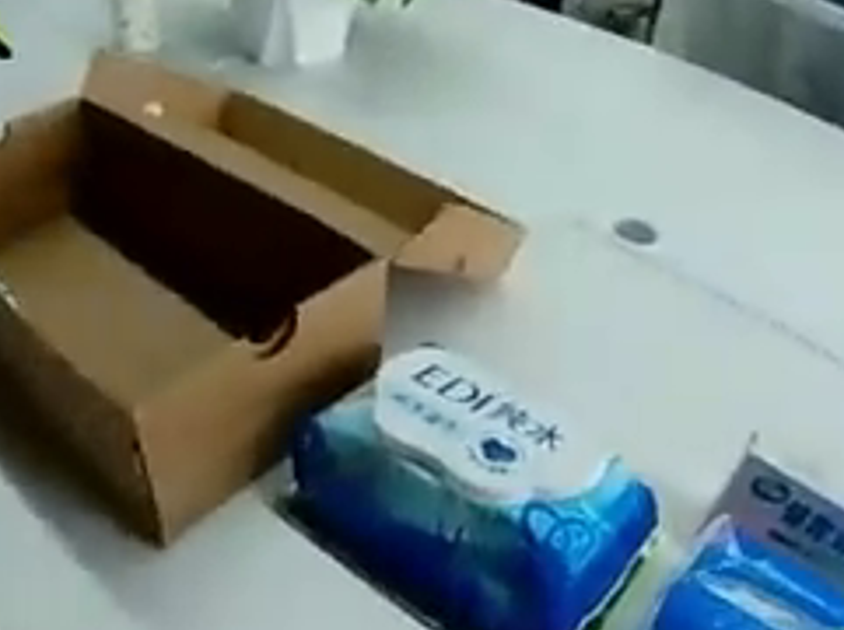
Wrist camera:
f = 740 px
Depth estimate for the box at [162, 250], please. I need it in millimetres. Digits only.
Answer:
468
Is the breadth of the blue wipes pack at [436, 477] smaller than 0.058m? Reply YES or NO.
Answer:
NO
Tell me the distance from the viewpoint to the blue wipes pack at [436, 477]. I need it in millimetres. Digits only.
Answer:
287
